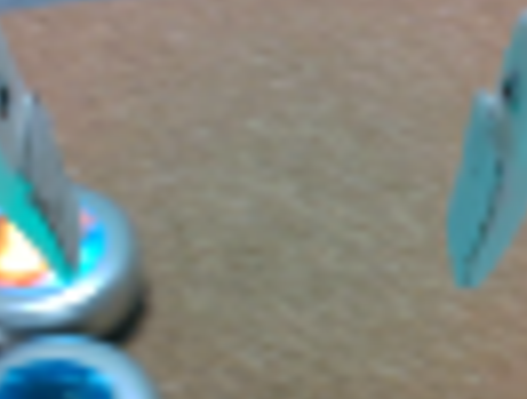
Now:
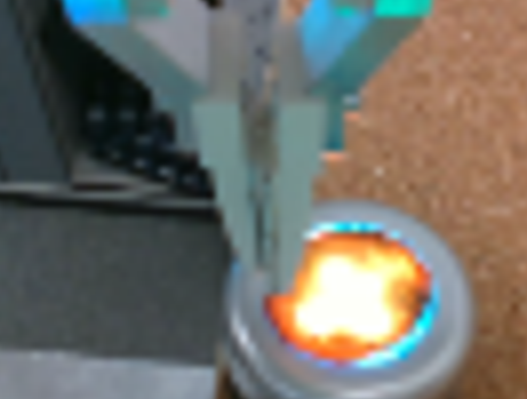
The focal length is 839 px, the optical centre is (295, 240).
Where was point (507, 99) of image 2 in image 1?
[162, 101]
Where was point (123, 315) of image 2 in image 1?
out of view
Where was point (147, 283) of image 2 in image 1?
hidden
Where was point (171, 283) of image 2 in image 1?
hidden
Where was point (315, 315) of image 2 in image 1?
[7, 259]
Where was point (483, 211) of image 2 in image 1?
[152, 179]
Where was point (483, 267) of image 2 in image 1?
[155, 216]
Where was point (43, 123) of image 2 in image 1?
out of view
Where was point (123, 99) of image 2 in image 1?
out of view
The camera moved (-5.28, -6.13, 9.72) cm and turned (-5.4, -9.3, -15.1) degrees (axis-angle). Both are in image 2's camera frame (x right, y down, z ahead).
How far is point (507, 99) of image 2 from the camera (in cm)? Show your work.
In image 1: (162, 101)
Lens distortion: small
With the camera's turn undone = (162, 101) rotated by (5.4, 9.3, 15.1) degrees = (348, 8)
Shift in x = 348 − 507 = -159 px
Pixels from centre = 348 − 295 = 53 px
Depth = (focal length × move right − pixels from centre × move ahead) / shift = (839 × (-5.28) − 53 × 9.72) / (-159) = (-4429.92 − 515.16) / (-159) = -4945.08 / (-159) = 31.1 cm
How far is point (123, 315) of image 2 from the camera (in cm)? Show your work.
In image 1: out of view, so can't triangulate
Depth ≈ 168.8 cm
